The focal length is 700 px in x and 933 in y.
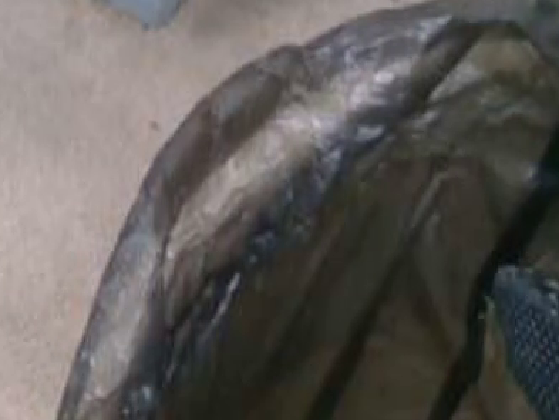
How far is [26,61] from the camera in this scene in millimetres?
496

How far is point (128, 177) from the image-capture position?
0.479 m

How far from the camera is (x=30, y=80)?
491 mm

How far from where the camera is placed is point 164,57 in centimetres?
53.2

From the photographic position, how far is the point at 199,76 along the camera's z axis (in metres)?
0.530

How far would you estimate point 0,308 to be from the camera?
16.05 inches

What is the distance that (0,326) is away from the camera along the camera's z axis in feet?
1.319

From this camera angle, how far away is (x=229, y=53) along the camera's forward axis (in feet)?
1.785

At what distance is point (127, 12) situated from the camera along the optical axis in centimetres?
54.0
